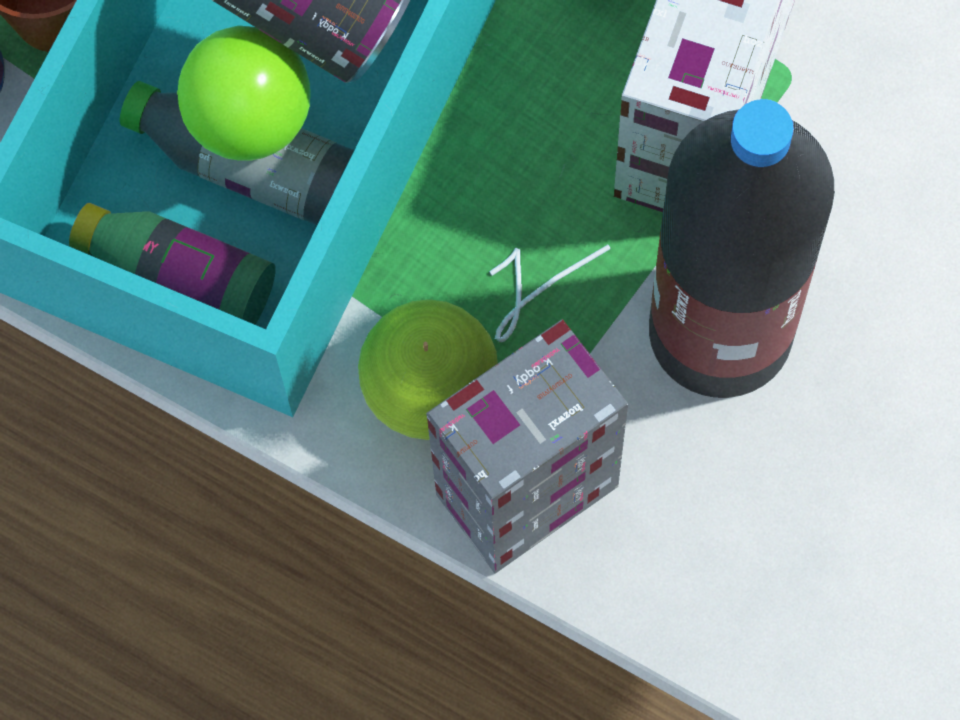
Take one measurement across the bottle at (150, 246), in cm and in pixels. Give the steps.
Actual size ≈ 12.5 cm
Endpoints: (77, 215), (268, 296)
Size in the image = √((268 − 77)² + (296 − 215)²) = 207 px
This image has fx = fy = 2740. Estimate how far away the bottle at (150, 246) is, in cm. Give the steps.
Distance = focal length × actual size / size in the image = 2740 × 12.5 / 207 = 165.5 cm
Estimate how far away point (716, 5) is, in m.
1.556
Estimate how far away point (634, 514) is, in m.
1.625
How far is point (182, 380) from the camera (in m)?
1.656
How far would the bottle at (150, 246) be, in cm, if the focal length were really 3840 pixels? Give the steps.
Distance = focal length × actual size / size in the image = 3840 × 12.5 / 207 = 231.9 cm
